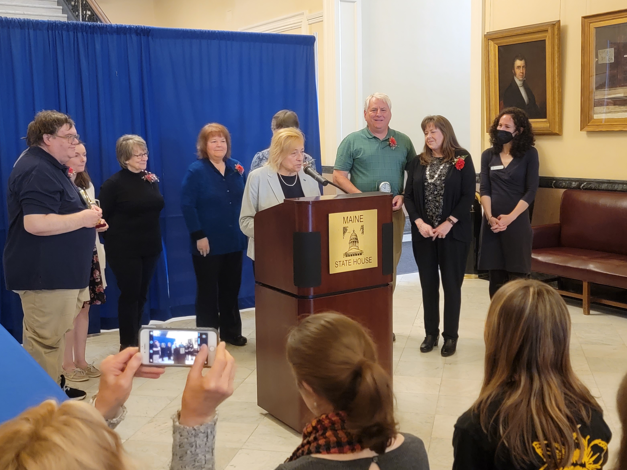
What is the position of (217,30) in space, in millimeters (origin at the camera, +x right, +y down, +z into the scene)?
(-751, -1604, 5053)

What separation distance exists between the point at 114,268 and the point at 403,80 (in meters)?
5.82

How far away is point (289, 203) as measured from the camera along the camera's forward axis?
2.92m

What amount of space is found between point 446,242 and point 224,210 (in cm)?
147

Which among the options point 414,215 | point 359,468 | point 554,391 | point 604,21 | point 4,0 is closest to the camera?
point 359,468

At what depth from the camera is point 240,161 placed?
5.39 metres

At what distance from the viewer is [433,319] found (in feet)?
14.2

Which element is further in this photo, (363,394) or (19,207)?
(19,207)

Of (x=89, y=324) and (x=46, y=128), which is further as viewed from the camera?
(x=89, y=324)

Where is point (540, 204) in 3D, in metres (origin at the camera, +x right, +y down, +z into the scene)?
(2.13, -0.29, 6.14)

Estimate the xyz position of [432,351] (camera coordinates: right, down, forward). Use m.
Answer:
(0.79, 0.77, 4.36)

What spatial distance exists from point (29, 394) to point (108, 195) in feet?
7.14

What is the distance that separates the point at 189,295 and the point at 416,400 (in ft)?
7.57

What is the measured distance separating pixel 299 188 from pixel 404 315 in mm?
1891

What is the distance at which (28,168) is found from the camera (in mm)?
2865

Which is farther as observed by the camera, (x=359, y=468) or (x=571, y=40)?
(x=571, y=40)

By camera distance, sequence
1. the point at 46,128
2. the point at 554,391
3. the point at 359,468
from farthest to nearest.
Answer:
1. the point at 46,128
2. the point at 554,391
3. the point at 359,468

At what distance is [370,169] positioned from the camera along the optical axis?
172 inches

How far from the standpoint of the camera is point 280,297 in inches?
122

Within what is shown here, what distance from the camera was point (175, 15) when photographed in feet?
38.1

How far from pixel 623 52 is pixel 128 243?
414cm

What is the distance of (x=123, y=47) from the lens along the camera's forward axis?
15.7 feet

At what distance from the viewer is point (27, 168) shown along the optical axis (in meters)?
2.87
